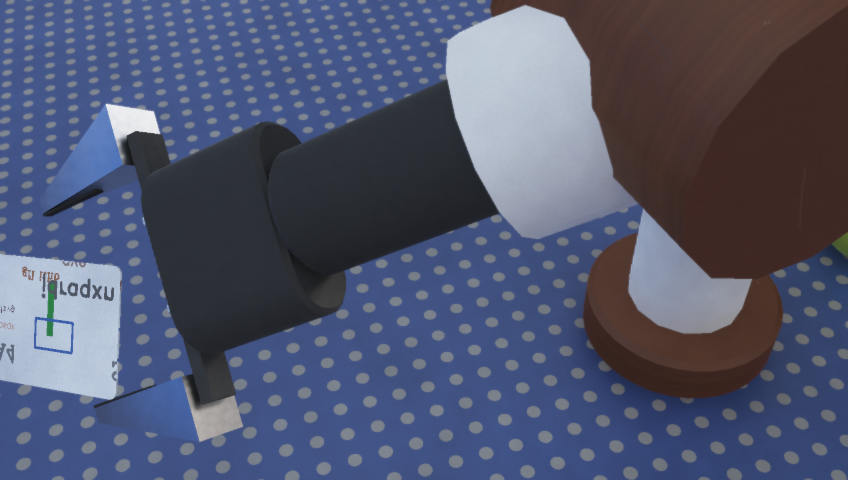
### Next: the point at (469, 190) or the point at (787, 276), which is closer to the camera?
That would be the point at (469, 190).

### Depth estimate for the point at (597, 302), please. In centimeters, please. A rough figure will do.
That's 58 centimetres.

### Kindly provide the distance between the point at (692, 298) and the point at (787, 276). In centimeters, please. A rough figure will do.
Approximately 14 centimetres.

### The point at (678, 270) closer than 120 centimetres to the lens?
yes

